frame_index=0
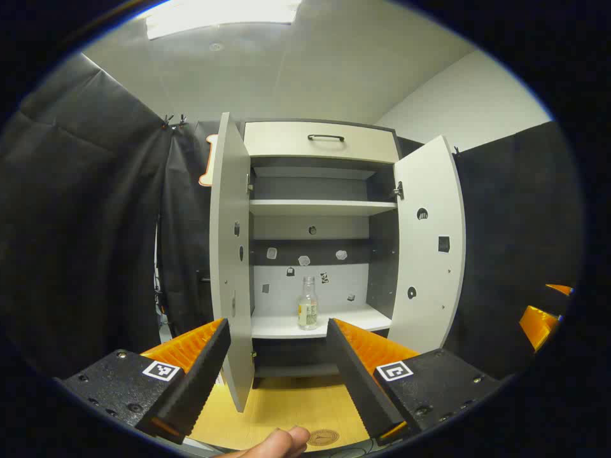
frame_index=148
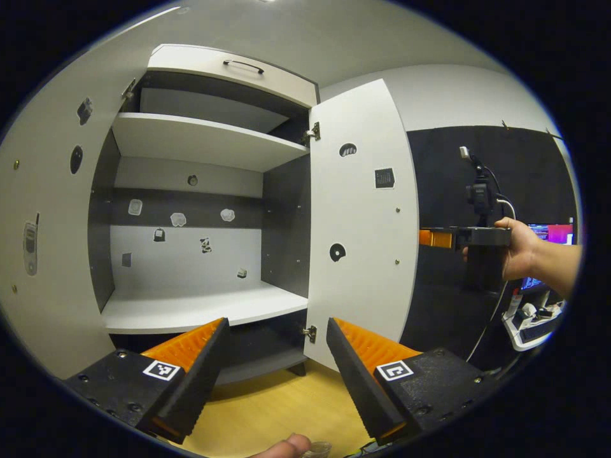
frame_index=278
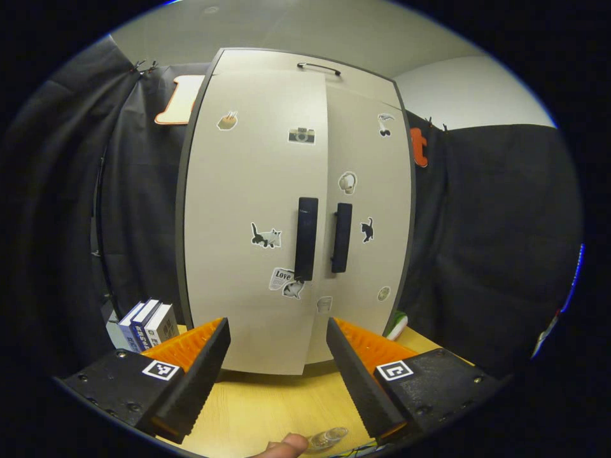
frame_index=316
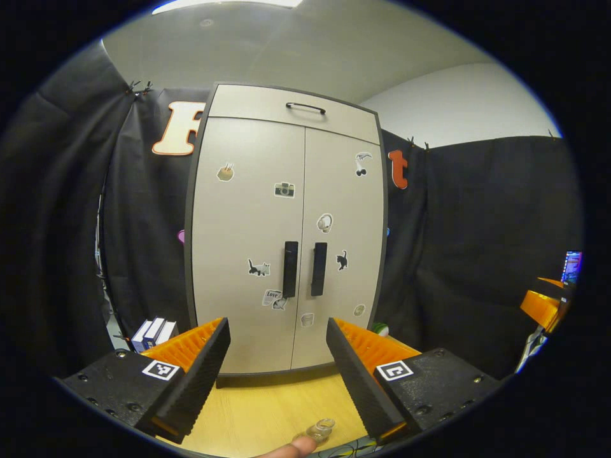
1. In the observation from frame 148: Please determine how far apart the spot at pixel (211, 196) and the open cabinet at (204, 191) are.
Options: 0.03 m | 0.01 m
0.03 m
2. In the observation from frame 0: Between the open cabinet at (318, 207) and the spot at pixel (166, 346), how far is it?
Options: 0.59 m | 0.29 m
0.59 m
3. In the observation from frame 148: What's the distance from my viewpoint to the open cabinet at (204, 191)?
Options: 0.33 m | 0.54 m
0.54 m
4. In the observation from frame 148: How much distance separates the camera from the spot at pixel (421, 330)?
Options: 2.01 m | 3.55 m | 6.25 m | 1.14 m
1.14 m
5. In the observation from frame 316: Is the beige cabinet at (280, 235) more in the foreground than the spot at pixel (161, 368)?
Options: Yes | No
No
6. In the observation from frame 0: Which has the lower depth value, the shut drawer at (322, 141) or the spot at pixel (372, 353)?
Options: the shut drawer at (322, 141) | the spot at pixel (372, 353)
the spot at pixel (372, 353)
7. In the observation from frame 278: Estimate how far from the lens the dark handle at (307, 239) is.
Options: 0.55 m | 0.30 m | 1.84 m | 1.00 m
0.30 m
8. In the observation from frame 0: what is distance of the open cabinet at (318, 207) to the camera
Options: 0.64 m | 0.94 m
0.64 m
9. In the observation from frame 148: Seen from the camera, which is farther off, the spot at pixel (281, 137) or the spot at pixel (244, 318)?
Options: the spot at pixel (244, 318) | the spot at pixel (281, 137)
the spot at pixel (281, 137)
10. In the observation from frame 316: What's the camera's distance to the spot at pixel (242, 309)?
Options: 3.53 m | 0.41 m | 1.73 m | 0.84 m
0.41 m
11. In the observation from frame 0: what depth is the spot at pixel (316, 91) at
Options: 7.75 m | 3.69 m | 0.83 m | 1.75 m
1.75 m
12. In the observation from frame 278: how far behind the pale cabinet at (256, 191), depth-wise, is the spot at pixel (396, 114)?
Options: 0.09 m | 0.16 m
0.09 m
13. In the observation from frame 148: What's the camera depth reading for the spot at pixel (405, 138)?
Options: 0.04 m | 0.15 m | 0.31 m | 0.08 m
0.31 m
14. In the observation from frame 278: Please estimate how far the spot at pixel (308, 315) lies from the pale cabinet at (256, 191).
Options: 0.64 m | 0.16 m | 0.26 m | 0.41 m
0.26 m
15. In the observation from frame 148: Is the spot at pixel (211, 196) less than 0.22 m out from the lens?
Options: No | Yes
No
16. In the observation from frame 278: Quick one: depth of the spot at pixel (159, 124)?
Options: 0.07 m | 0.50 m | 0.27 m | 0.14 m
0.50 m
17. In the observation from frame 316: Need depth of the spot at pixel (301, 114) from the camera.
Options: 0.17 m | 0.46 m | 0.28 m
0.46 m
